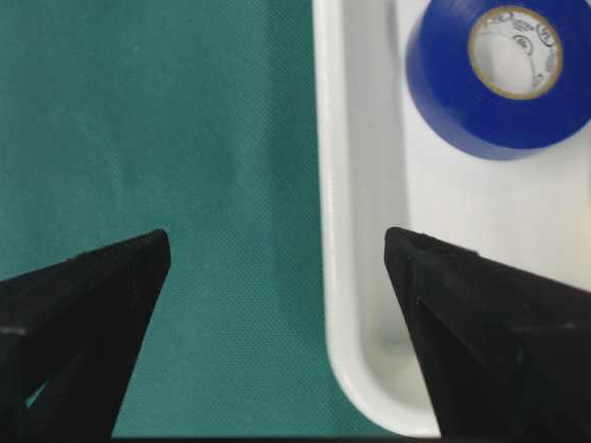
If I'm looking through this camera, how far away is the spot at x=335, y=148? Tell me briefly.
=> Relative to the camera, the spot at x=335, y=148 sits at a depth of 21.6 cm.
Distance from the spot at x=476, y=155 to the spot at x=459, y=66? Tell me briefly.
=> From the spot at x=459, y=66 to the spot at x=476, y=155 it is 3.6 cm.
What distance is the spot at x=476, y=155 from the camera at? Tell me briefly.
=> The estimated depth of the spot at x=476, y=155 from the camera is 26.2 cm.
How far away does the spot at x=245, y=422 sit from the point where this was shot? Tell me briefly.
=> Looking through the camera, the spot at x=245, y=422 is about 23.9 cm away.
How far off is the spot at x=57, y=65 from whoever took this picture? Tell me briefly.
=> Measured from the camera, the spot at x=57, y=65 is 25.1 cm away.
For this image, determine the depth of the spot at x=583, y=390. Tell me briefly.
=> From where the picture was taken, the spot at x=583, y=390 is about 7.9 cm away.
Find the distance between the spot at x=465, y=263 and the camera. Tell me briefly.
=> Seen from the camera, the spot at x=465, y=263 lies at a depth of 12.0 cm.
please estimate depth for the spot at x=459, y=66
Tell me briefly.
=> The spot at x=459, y=66 sits 24.8 cm from the camera.
